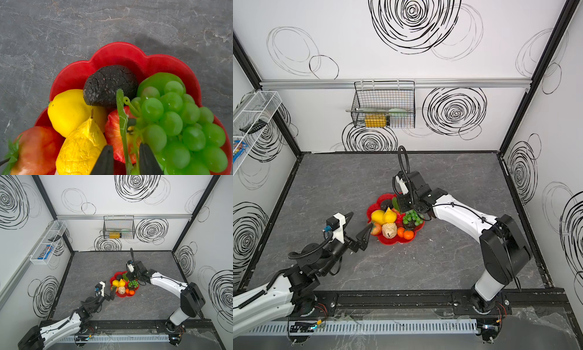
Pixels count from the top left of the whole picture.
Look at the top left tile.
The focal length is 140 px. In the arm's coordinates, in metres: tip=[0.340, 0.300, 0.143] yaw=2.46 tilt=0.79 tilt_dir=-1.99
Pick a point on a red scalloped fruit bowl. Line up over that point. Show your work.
Red scalloped fruit bowl: pixel (120, 51)
Where the gripper would land: (131, 143)
Gap right in the picture: about -0.027 m
Gap up in the picture: about 0.108 m
Picture right, in the arm's axes = (cos(yaw), sin(yaw)) = (cos(2.46), sin(2.46)) = (-0.777, 0.630)
Picture up, in the arm's axes = (-sin(yaw), cos(yaw)) = (-0.630, -0.777)
Move = gap right * picture right + gap up * picture up = -0.027 * (-0.777, 0.630) + 0.108 * (-0.630, -0.777) = (-0.047, -0.101) m
Goal = tip + move = (0.340, 0.300) + (-0.047, -0.101) = (0.293, 0.199) m
Length of the move = sqrt((-0.047)^2 + (-0.101)^2) = 0.111 m
Lined up before moving (within 0.02 m)? 0.111 >= 0.02, so no
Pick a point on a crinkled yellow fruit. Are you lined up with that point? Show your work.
Crinkled yellow fruit: pixel (82, 152)
Where the gripper would land: (131, 143)
Gap right in the picture: about -0.050 m
Gap up in the picture: about -0.010 m
Picture right, in the arm's axes = (cos(yaw), sin(yaw)) = (cos(2.46), sin(2.46)) = (-0.777, 0.630)
Picture up, in the arm's axes = (-sin(yaw), cos(yaw)) = (-0.630, -0.777)
Move = gap right * picture right + gap up * picture up = -0.050 * (-0.777, 0.630) + (-0.010) * (-0.630, -0.777) = (0.045, -0.024) m
Goal = tip + move = (0.340, 0.300) + (0.045, -0.024) = (0.385, 0.276) m
Length of the move = sqrt(0.045^2 + (-0.024)^2) = 0.051 m
Lined up (within 0.02 m)? 0.051 >= 0.02, so no
